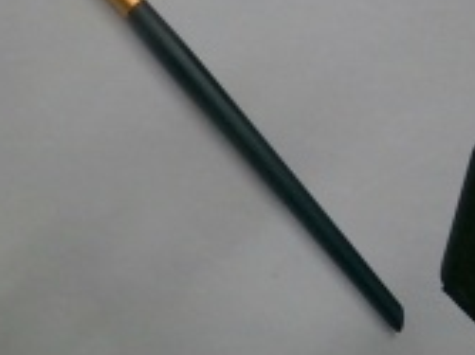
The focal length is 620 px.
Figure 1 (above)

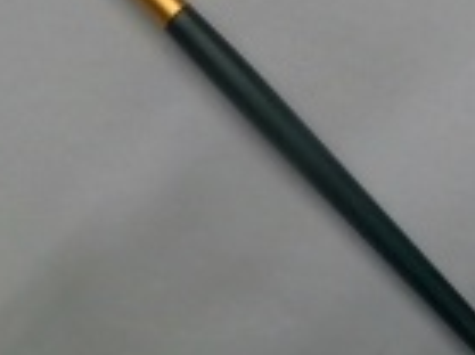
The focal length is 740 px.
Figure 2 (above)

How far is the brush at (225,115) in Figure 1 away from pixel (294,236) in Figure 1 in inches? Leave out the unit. 1.5
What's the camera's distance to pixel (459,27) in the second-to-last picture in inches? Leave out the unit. 7.7
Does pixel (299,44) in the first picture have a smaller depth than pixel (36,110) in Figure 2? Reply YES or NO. NO
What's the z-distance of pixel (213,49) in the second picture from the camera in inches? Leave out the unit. 6.1
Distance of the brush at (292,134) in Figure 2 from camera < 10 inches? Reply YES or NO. YES
